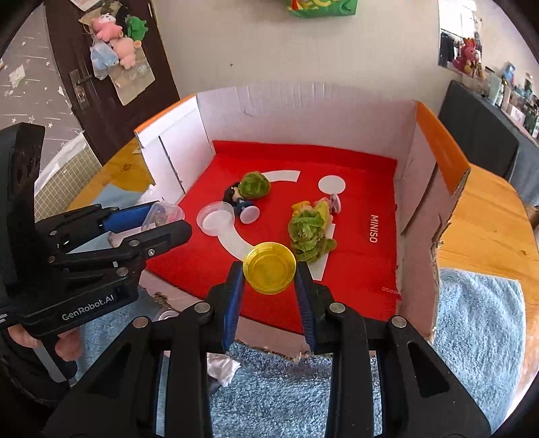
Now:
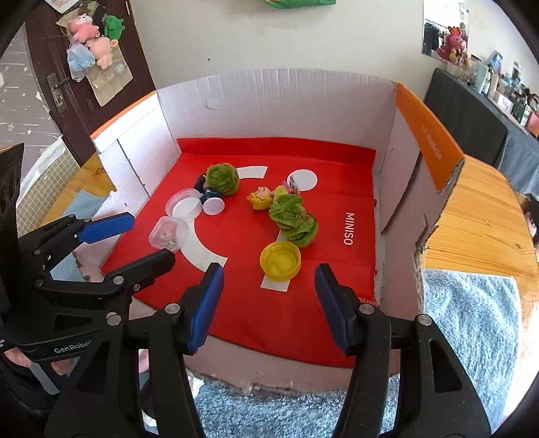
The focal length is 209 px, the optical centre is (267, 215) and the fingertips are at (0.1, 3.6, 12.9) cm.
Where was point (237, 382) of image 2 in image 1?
[287, 353]
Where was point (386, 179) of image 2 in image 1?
[406, 186]
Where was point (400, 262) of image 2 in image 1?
[418, 259]
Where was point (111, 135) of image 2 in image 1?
[154, 132]
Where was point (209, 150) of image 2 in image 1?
[244, 153]
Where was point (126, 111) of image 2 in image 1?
[167, 110]
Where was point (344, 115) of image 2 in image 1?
[371, 128]
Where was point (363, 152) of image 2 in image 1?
[386, 161]
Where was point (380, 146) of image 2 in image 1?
[401, 157]
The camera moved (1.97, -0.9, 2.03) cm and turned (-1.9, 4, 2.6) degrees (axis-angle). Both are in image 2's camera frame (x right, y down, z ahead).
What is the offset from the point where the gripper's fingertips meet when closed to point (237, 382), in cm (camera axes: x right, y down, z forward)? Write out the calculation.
Match in image 1: (287, 353)
Lens distortion: too large to triangulate
Depth by eye ~ 7.2 cm
Right of the camera ~ -1.4 cm
Down from the camera ~ 7.7 cm
Offset = (right, down, depth) - fingertips = (-1.4, 7.7, 7.2) - (0.1, 3.6, 12.9) = (-1.5, 4.1, -5.7) cm
Between the fingers? no
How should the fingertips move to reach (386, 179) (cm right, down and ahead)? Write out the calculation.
Match in image 1: (406, 186)
Lens distortion: too large to triangulate
Depth by eye ~ 17.6 cm
Right of the camera ~ 11.4 cm
Down from the camera ~ -3.5 cm
Offset = (right, down, depth) - fingertips = (11.4, -3.5, 17.6) - (0.1, 3.6, 12.9) = (11.3, -7.1, 4.7) cm
Between the fingers? no
